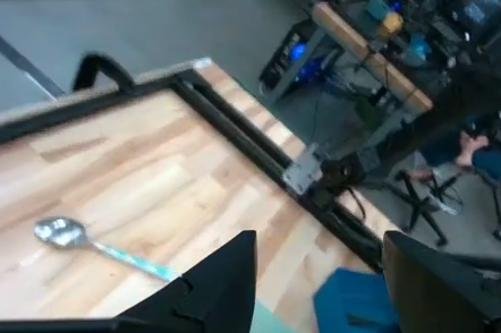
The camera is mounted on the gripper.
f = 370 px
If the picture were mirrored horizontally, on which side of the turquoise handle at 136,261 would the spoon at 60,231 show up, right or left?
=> right
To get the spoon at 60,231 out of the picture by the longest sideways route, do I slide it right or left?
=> right
